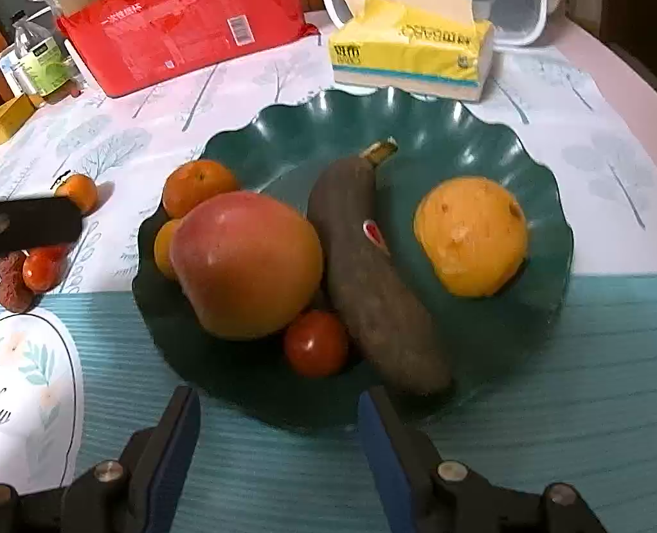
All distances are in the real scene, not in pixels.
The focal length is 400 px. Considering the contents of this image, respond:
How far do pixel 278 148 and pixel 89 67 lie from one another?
1.141ft

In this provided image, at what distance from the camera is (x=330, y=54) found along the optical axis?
31.7 cm

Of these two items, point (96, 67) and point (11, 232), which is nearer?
point (11, 232)

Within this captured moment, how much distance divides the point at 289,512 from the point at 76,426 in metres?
0.13

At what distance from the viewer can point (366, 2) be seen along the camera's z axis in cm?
27.7

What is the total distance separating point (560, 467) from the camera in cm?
13.1

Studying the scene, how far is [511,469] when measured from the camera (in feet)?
0.45

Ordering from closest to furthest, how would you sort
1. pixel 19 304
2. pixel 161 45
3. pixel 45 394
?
pixel 45 394 < pixel 19 304 < pixel 161 45

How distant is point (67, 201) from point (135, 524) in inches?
4.30

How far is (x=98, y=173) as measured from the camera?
327 mm

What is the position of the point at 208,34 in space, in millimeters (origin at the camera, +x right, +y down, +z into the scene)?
(-133, -280, 395)

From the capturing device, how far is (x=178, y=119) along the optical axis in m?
0.36

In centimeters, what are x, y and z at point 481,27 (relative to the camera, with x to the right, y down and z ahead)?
(14.1, -21.0, 28.2)

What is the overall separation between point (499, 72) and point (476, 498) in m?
0.37

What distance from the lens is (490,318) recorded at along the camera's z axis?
0.16 m

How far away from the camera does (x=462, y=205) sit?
0.517 feet

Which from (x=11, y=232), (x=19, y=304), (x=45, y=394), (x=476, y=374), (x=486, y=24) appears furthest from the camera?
(x=486, y=24)

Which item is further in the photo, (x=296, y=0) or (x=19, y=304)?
(x=296, y=0)

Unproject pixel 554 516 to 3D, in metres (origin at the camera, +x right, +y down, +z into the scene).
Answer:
(0.050, 0.050, 0.060)

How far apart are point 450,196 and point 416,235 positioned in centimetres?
2.4

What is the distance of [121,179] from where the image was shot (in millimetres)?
309

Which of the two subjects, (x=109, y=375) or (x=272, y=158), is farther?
(x=272, y=158)

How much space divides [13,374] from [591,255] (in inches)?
14.89
